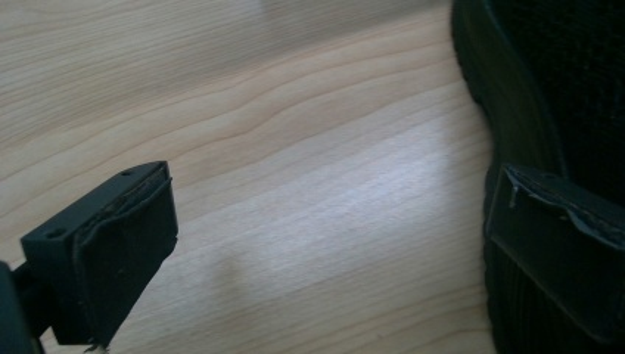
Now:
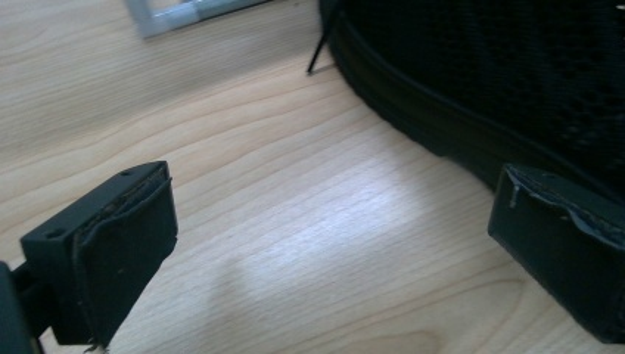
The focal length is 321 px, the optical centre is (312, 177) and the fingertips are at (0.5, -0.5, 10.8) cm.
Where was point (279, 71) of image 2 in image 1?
[406, 26]
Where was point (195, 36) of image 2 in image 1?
out of view
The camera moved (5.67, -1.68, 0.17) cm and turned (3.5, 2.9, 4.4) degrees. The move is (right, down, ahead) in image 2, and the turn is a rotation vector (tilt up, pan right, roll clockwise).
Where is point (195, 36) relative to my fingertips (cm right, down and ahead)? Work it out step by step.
Same point in image 1: out of view, so can't triangulate
Depth ≈ 19.0 cm
Right of the camera = (x − centre x) × depth ÷ focal length = (195 − 312) × 19.0 ÷ 321 = -6.9 cm
Down from the camera = (y − centre y) × depth ÷ focal length = (36 − 177) × 19.0 ÷ 321 = -8.3 cm
Offset = (right, down, depth) − fingertips = (-6.9, -8.3, 19.0) − (0.5, -0.5, 10.8) = (-7.4, -7.8, 8.2) cm
Between the fingers? no
